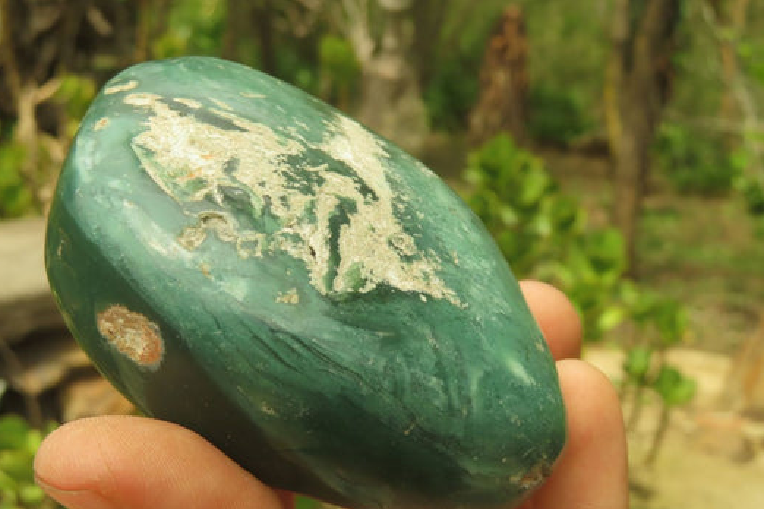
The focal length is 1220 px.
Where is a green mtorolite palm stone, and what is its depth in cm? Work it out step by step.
Location: (300, 294)
Edge pixels: (81, 132), (542, 479)
Span in pixels = sqrt((542 - 81)**2 + (479 - 132)**2) = 577 px
Physical span ~ 8.8 cm
Distance from the camera = focal length * physical span / span in pixels = 1220 * 8.8 / 577 = 18.6 cm
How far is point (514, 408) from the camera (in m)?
0.189
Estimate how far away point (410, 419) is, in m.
0.184
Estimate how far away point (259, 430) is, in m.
0.183
